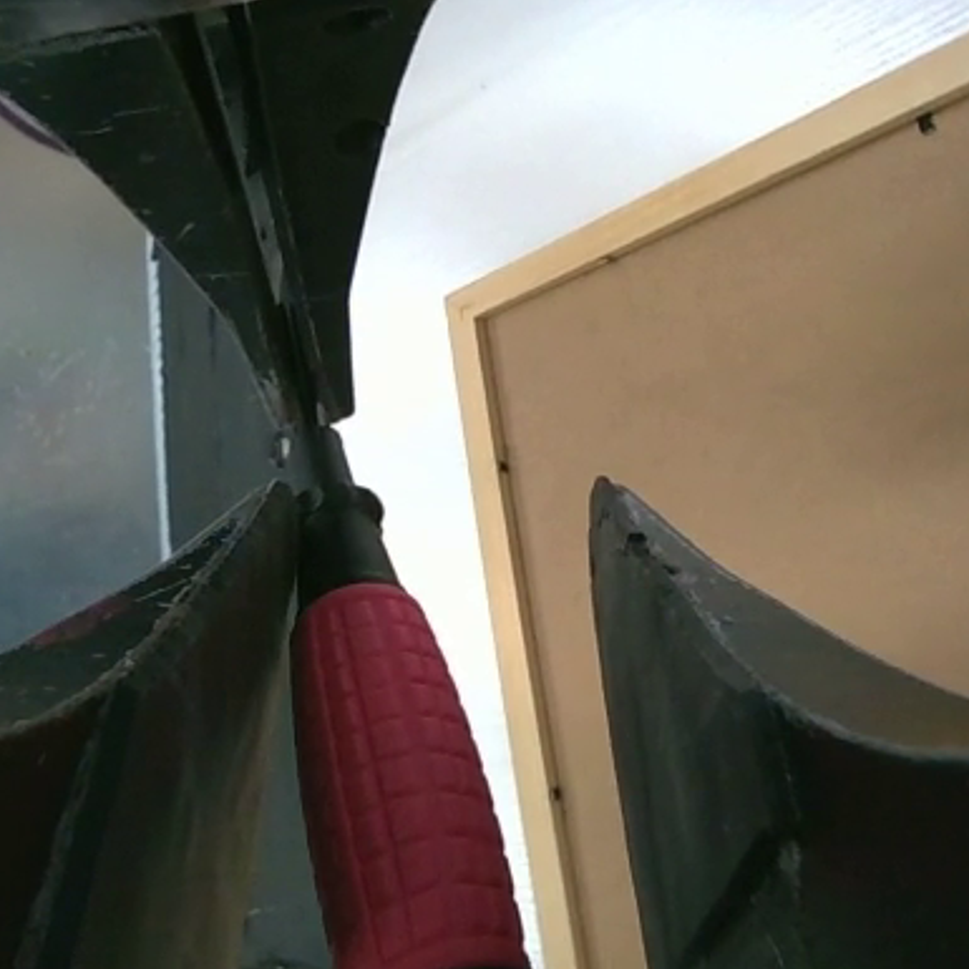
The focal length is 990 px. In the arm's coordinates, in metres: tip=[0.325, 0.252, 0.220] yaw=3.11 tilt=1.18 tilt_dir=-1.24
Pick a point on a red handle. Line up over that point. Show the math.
Red handle: pixel (414, 884)
Where the gripper would land: (879, 531)
Error right in the picture ≈ 0.024 m (as if seen from straight overhead; perspective puts the point's pixel left of the landing spot)
Error up in the picture ≈ -0.041 m
Picture right, in the arm's axes = (cos(yaw), sin(yaw)) = (cos(3.11), sin(3.11)) = (-1.000, 0.032)
Picture up, in the arm's axes = (-sin(yaw), cos(yaw)) = (-0.032, -1.000)
Move = error right * picture right + error up * picture up = 0.024 * (-1.000, 0.032) + (-0.041) * (-0.032, -1.000) = (-0.023, 0.042) m
New position = tip + move = (0.325, 0.252) + (-0.023, 0.042) = (0.302, 0.294) m
Distance to move = sqrt((-0.023)^2 + 0.042^2) = 0.048 m
Already lined up (within 0.02 m)? 0.048 >= 0.02, so no
